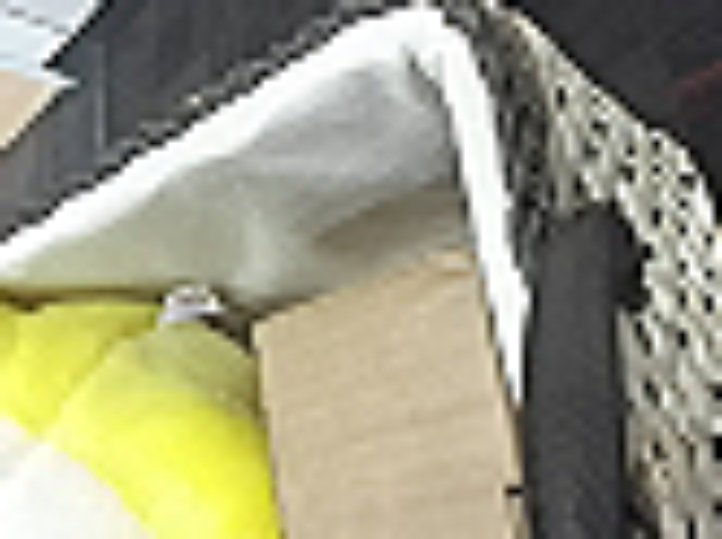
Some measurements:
1. Depth estimate for the point at [665, 108], please. Give it in metres.
0.96
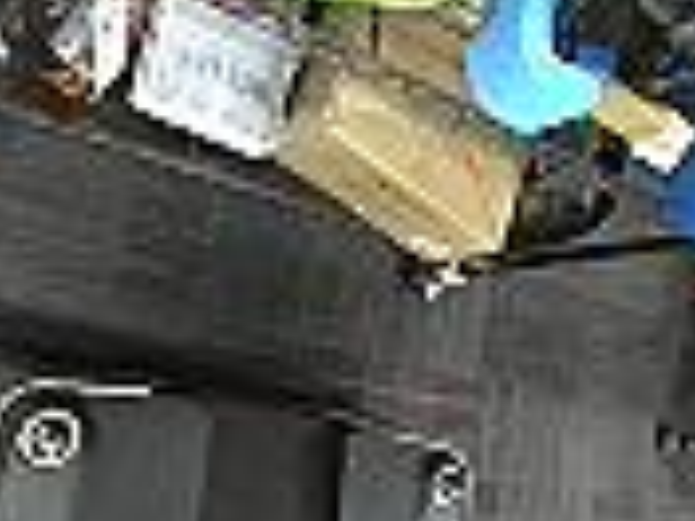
2. Depth estimate for the point at [627, 296], please. Give it in metres.
1.75
